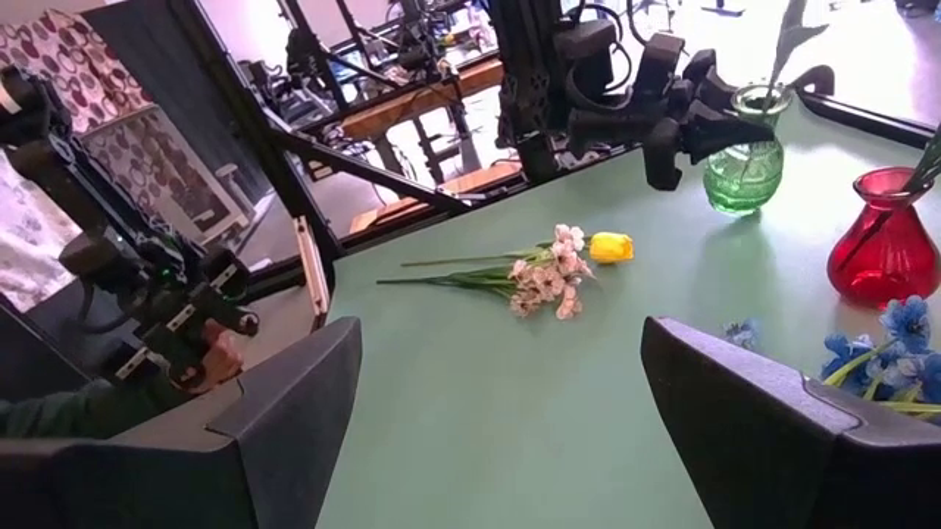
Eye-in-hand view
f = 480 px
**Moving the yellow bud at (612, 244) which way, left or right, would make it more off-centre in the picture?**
right

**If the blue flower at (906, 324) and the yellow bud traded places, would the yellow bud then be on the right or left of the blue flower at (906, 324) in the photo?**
right

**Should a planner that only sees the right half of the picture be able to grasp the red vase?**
yes

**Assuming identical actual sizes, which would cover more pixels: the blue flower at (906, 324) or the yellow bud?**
the blue flower

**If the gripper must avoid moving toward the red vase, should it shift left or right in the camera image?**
left

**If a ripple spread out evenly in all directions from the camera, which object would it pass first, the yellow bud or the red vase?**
the red vase

